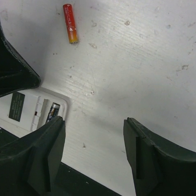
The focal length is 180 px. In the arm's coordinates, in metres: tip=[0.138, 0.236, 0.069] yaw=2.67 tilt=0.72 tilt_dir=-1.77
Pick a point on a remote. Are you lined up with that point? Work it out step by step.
Remote: at (28, 110)
Going straight down, the gripper lands at: (107, 103)
Error right in the picture ~ -0.095 m
Error up in the picture ~ -0.010 m
Picture right, in the arm's axes = (cos(yaw), sin(yaw)) = (cos(2.67), sin(2.67)) = (-0.891, 0.454)
Picture up, in the arm's axes = (-sin(yaw), cos(yaw)) = (-0.454, -0.891)
Move = error right * picture right + error up * picture up = -0.095 * (-0.891, 0.454) + (-0.010) * (-0.454, -0.891) = (0.089, -0.034) m
New position = tip + move = (0.138, 0.236) + (0.089, -0.034) = (0.227, 0.202) m
Length of the move = sqrt(0.089**2 + (-0.034)**2) = 0.095 m
Lined up (within 0.02 m)? 0.095 >= 0.02, so no
